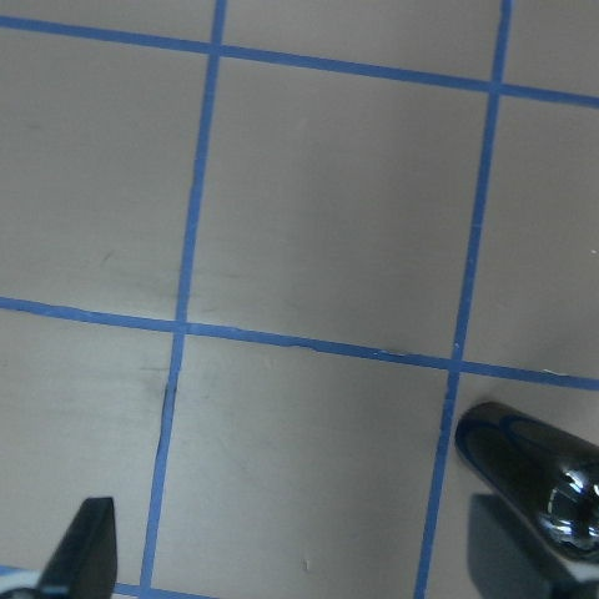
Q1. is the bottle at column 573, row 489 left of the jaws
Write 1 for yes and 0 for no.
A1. 0

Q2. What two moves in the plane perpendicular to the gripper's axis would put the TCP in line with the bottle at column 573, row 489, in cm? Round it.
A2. 18 centimetres right, then 7 centimetres down

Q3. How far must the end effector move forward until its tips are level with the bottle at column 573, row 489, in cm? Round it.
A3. 18 centimetres

